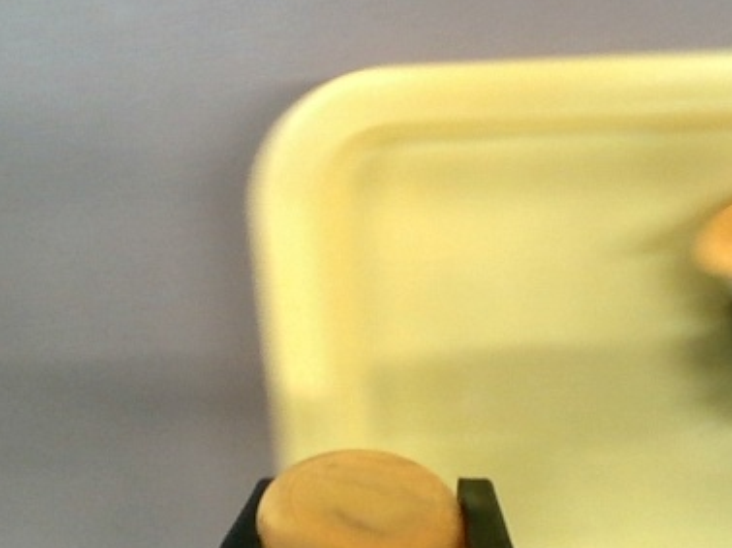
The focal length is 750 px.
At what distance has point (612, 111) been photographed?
195 mm

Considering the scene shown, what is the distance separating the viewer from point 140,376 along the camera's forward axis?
250 mm

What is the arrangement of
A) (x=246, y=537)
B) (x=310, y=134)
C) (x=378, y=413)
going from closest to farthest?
(x=246, y=537) → (x=310, y=134) → (x=378, y=413)

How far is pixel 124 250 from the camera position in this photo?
0.236 meters

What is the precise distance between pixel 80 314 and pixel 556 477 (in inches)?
6.50

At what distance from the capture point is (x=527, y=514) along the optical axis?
0.259 meters

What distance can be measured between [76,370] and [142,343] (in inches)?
0.94

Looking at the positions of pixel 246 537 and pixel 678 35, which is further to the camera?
pixel 678 35

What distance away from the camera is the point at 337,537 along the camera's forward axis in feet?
0.438

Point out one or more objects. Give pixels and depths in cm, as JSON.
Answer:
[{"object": "yellow button", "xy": [363, 525], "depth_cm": 13.6}, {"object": "yellow tray", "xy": [316, 190], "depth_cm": 20.5}]

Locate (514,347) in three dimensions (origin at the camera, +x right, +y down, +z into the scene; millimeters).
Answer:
(48, 24, 239)

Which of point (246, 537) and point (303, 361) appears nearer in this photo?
point (246, 537)

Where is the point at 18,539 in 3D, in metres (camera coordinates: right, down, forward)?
(-0.120, 0.092, 0.272)

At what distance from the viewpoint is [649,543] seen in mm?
260

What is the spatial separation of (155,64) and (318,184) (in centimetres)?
6.1

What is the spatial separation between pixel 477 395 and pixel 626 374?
5.0cm

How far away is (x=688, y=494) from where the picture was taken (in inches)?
9.99

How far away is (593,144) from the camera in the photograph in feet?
0.714
